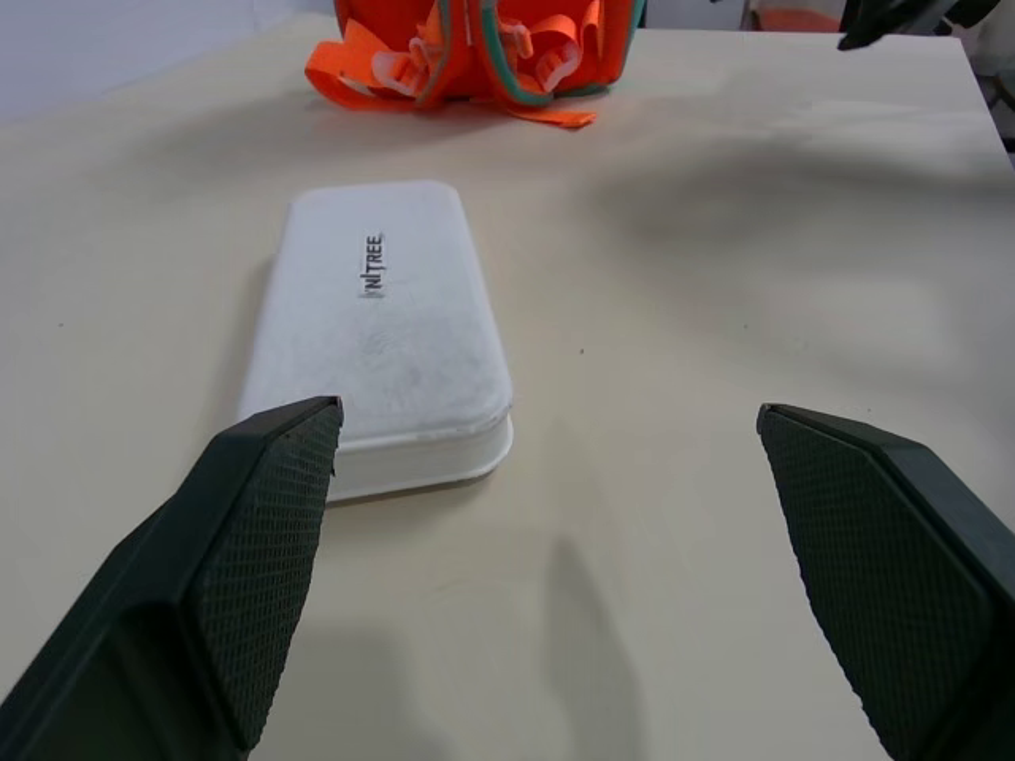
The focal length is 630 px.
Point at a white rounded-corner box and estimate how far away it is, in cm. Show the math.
Position in the image: (375, 313)
Edges: (251, 357), (492, 319)
Span in the image = √((492 − 251)² + (357 − 319)²) = 244 px
True span ≈ 7.1 cm
Depth = focal length × true span ÷ span in the image = 630 × 7.1 ÷ 244 = 18.3 cm
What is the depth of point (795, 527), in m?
0.090
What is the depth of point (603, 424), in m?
0.187
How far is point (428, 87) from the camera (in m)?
0.424
